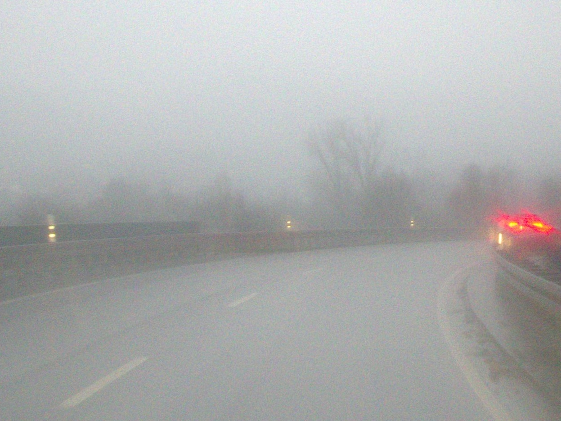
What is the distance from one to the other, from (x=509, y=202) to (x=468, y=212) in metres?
0.78

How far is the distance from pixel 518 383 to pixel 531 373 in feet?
1.70

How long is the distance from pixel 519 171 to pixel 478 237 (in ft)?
4.75

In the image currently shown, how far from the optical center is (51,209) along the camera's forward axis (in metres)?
30.8

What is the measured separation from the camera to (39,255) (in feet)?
101

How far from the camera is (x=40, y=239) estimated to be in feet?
108

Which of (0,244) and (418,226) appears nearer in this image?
(0,244)

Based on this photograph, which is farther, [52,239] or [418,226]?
[418,226]

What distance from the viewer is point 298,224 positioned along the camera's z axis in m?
56.4

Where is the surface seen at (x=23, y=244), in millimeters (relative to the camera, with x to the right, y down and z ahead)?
(-5274, 701, 31633)

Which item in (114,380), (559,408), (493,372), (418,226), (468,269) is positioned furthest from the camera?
(418,226)

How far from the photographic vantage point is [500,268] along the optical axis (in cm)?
2899

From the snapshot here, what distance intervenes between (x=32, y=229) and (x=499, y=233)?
989 cm

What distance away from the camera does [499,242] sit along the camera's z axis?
28.9 metres

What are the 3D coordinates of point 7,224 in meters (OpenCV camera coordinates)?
(-5.45, 0.27, 30.83)

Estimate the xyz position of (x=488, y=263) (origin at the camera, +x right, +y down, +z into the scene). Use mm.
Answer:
(3905, 983, 28888)

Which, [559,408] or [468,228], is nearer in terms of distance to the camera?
[559,408]

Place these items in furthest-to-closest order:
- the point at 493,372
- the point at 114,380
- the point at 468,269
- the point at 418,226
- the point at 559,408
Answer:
1. the point at 418,226
2. the point at 468,269
3. the point at 493,372
4. the point at 114,380
5. the point at 559,408

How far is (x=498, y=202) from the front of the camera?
95.4ft

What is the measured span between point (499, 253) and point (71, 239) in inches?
335

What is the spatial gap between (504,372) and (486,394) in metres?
1.20

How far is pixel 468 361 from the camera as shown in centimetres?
1590

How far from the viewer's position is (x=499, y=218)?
95.3 ft
